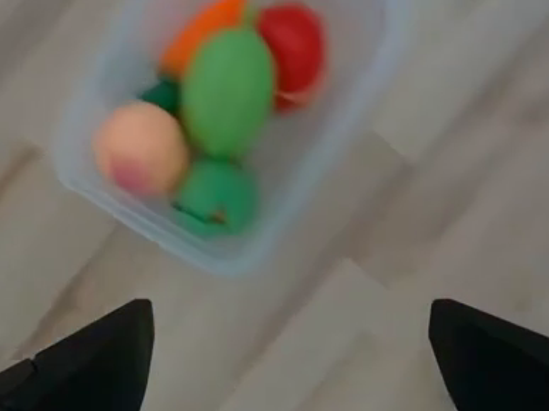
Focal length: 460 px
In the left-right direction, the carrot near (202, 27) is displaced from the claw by 1.6 in to the left.
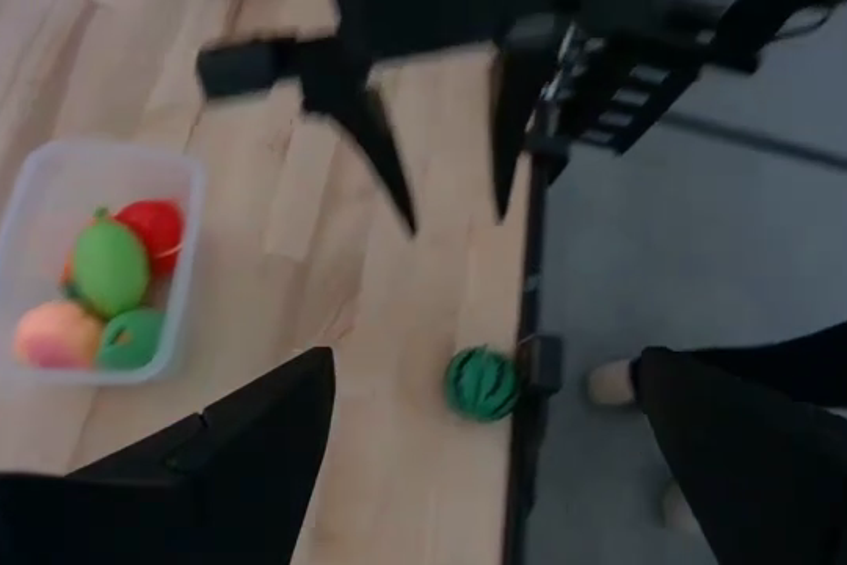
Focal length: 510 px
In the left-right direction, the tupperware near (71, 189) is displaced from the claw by 12.1 in to the left.
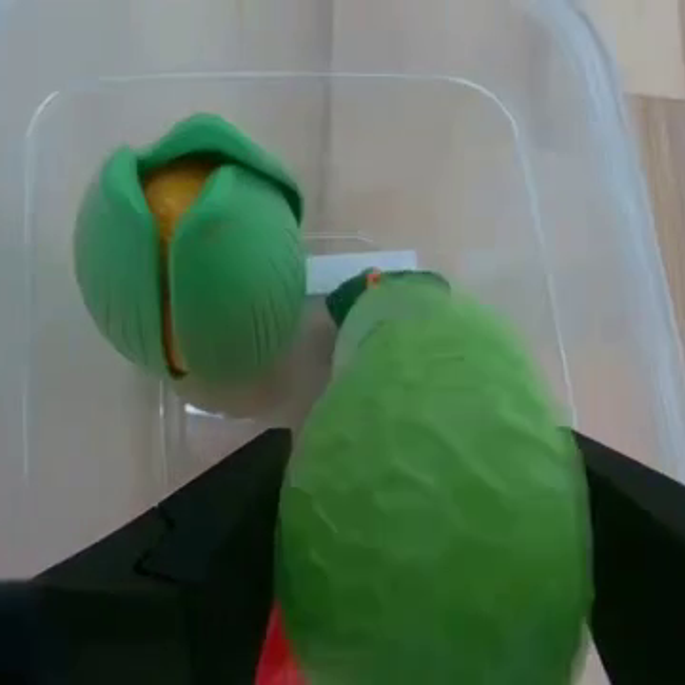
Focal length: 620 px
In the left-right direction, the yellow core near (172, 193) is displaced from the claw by 1.6 in to the left.
